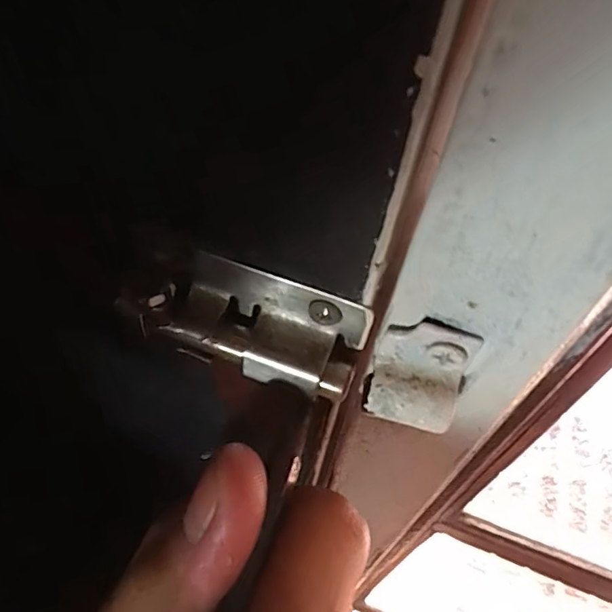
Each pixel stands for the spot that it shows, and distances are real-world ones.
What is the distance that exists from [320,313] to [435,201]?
0.034 metres

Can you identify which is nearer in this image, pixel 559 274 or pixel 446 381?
pixel 559 274

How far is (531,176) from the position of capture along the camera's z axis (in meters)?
0.065

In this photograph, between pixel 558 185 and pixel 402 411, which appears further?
pixel 402 411

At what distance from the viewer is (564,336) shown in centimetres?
8.4

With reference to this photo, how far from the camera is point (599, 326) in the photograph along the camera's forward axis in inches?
3.67

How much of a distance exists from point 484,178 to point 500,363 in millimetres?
40

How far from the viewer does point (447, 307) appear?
87 mm

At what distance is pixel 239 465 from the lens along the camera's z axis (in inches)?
3.60

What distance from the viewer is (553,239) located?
70 mm

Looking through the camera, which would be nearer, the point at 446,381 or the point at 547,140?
the point at 547,140

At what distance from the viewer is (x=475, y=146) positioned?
64 mm

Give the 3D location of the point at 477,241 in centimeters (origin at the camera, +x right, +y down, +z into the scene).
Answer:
(2.4, -0.9, 7.5)

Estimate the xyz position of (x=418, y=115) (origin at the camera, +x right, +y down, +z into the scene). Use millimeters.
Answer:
(13, -22, 63)

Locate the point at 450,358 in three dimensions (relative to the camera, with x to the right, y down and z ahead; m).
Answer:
(0.025, 0.009, 0.091)

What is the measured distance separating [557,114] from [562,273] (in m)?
0.024

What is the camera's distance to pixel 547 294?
0.078 metres

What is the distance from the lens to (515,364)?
93mm

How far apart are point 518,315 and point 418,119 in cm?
3.7
